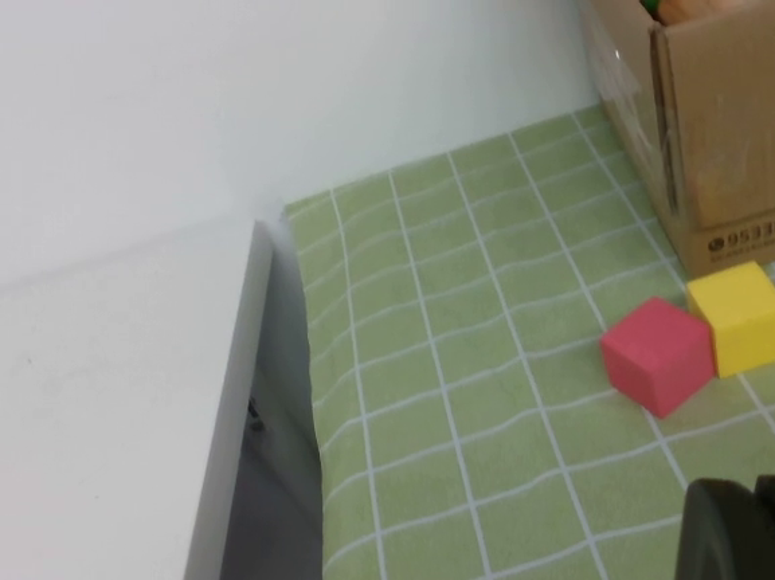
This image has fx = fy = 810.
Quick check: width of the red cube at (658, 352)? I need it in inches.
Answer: 2.2 inches
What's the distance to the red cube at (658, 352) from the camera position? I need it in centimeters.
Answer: 41.1 centimeters
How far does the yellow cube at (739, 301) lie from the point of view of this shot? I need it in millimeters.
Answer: 417 millimeters
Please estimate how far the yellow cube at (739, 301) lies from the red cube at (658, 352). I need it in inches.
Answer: 2.0 inches
